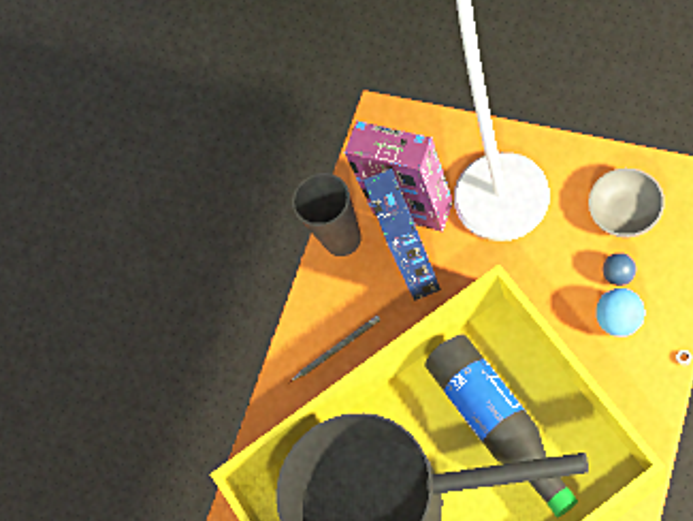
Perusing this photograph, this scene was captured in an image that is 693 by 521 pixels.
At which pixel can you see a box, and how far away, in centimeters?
(401, 233), 137.6 centimeters

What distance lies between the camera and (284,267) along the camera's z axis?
257.3 cm

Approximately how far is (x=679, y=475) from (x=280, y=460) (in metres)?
1.023

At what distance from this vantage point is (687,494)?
87.41 inches

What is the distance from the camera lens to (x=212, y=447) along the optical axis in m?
2.458

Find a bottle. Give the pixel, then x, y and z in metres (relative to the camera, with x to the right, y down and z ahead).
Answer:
(493, 413), at (0.163, 0.170, 1.390)

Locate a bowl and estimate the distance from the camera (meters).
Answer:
[625,201], 1.516 meters

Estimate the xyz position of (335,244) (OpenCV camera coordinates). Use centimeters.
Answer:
(-1.2, -1.9, 153.2)

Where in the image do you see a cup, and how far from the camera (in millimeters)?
[325,206], 1551 millimeters

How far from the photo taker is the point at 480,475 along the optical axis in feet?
4.333

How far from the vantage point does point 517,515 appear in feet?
4.593

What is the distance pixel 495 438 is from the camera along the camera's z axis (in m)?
1.384

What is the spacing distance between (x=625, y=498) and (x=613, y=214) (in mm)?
368

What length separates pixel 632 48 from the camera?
8.520ft

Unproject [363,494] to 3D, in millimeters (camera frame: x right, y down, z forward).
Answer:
(20, 267, 1445)

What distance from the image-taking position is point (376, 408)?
1.486 m
